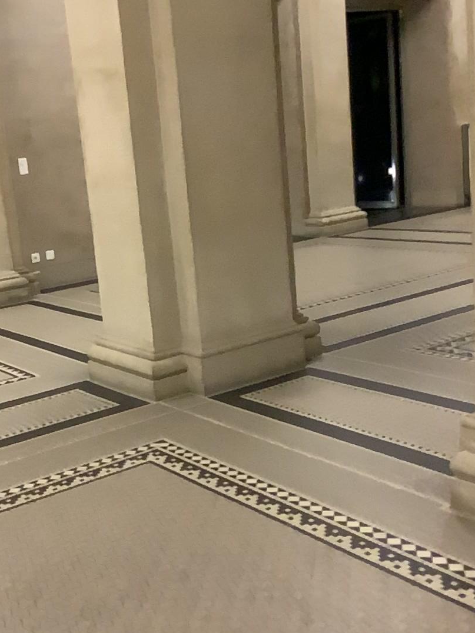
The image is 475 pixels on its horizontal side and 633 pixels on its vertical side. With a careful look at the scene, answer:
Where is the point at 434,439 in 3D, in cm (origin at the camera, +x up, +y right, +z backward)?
(-51, 82, -396)

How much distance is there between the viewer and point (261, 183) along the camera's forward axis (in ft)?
16.3

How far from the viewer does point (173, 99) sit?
4616 mm

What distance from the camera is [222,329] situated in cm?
498

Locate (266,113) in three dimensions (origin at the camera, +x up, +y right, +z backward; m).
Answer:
(1.08, 0.15, -4.95)

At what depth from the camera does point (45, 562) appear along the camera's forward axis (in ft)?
10.1

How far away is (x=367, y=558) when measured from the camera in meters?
2.98

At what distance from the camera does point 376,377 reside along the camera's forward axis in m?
4.87

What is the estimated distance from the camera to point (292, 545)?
3112 mm

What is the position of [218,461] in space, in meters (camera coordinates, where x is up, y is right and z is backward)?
(-0.61, -0.08, -3.91)

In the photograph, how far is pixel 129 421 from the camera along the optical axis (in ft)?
14.8

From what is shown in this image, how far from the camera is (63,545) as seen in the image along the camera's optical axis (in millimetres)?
3215
